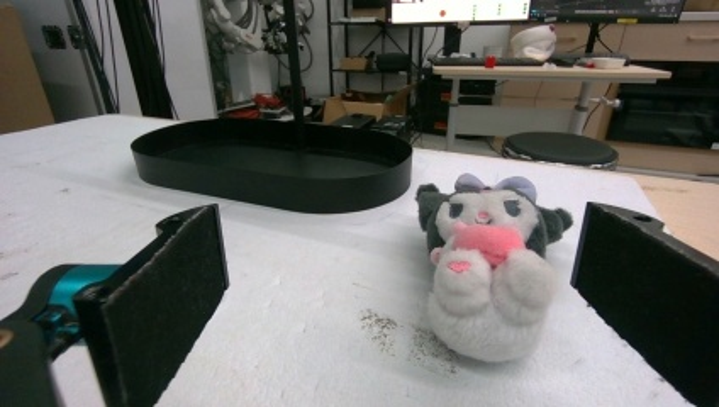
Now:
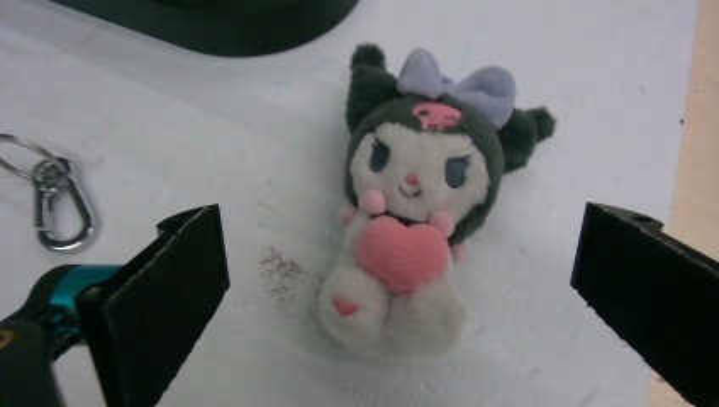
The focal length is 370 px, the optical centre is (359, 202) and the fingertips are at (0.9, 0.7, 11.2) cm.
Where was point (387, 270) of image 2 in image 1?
[485, 242]
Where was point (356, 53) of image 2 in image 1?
[420, 188]
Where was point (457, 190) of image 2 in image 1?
[516, 217]
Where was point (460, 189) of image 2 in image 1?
[518, 216]
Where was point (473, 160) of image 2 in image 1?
[522, 201]
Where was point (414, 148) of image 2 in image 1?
[480, 198]
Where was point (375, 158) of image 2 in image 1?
[453, 211]
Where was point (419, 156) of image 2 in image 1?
[484, 201]
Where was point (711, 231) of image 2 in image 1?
out of view
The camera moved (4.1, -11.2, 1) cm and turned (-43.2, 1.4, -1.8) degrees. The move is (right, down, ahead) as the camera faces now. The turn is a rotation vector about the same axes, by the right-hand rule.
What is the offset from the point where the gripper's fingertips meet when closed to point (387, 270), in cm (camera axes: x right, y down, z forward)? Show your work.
In image 1: (485, 242)
Lens distortion: small
Corrected for the turn = (485, 242) rotated by (43.2, -1.4, 1.8) degrees = (507, -70)
Shift in y = -70 − 270 = -340 px
Pixels from centre = -70 − 202 = -272 px
Depth = (focal length × move down − pixels from centre × move ahead) ÷ shift = (370 × (-11.2) − (-272) × 1) ÷ (-340) = (-4144 − (-272)) ÷ (-340) = -3872 ÷ (-340) = 11.4 cm
Right of the camera = (x − centre x) × depth ÷ focal length = (387 − 359) × 11.4 ÷ 370 = 0.9 cm
Down from the camera = (y − centre y) × depth ÷ focal length = (270 − 202) × 11.4 ÷ 370 = 2.1 cm
Offset = (right, down, depth) − fingertips = (0.9, 2.1, 11.4) − (0.9, 0.7, 11.2) = (0.0, 1.4, 0.2) cm
Between the fingers? maybe
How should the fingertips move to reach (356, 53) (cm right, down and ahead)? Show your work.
In image 1: (420, 188)
Lens distortion: small
Corrected for the turn = (420, 188) rotated by (43.2, -1.4, 1.8) degrees = (440, -168)
Shift in y = -168 − 53 = -221 px
Pixels from centre = -168 − 202 = -370 px
Depth = (focal length × move down − pixels from centre × move ahead) ÷ shift = (370 × (-11.2) − (-370) × 1) ÷ (-221) = (-4144 − (-370)) ÷ (-221) = -3774 ÷ (-221) = 17.1 cm
Right of the camera = (x − centre x) × depth ÷ focal length = (356 − 359) × 17.1 ÷ 370 = -0.1 cm
Down from the camera = (y − centre y) × depth ÷ focal length = (53 − 202) × 17.1 ÷ 370 = -6.9 cm
Offset = (right, down, depth) − fingertips = (-0.1, -6.9, 17.1) − (0.9, 0.7, 11.2) = (-1.0, -7.6, 5.9) cm
Between the fingers? no
